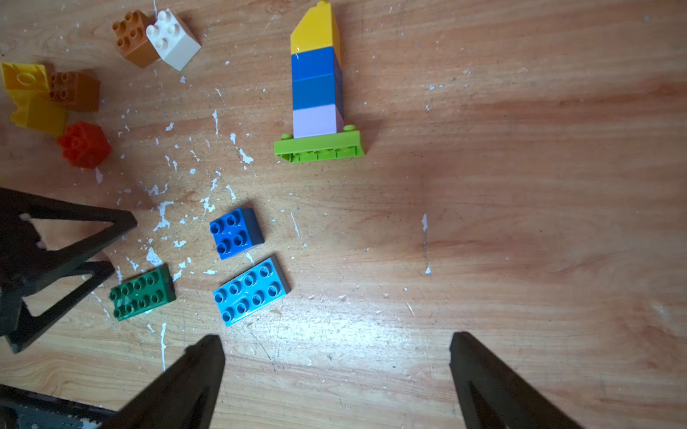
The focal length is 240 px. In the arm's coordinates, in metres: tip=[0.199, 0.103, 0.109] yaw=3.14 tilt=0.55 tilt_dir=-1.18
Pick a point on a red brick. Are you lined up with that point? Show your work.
Red brick: pixel (84, 144)
Going straight down, the gripper lands at: (366, 282)
Gap right in the picture ~ -0.273 m
Gap up in the picture ~ 0.113 m
Picture right, in the arm's axes = (cos(yaw), sin(yaw)) = (cos(3.14), sin(3.14)) = (-1.000, 0.002)
Picture up, in the arm's axes = (-sin(yaw), cos(yaw)) = (-0.002, -1.000)
Move = gap right * picture right + gap up * picture up = -0.273 * (-1.000, 0.002) + 0.113 * (-0.002, -1.000) = (0.273, -0.114) m
Goal = tip + move = (0.199, 0.103) + (0.273, -0.114) = (0.472, -0.011) m
Length of the move = sqrt(0.273**2 + (-0.114)**2) = 0.296 m
Lined up (within 0.02 m)? 0.296 >= 0.02, so no
